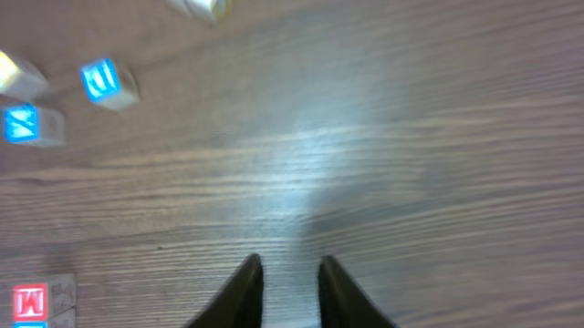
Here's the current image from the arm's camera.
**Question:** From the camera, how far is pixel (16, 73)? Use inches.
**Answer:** Somewhere near 10.5 inches.

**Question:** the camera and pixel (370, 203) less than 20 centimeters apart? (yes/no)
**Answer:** No.

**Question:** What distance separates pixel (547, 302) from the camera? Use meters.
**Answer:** Around 0.234 meters.

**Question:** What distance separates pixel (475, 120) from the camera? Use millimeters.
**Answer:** Its depth is about 249 millimeters.

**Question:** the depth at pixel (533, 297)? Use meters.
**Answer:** 0.235 meters.

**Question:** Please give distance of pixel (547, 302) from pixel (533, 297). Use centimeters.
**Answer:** They're about 1.0 centimeters apart.

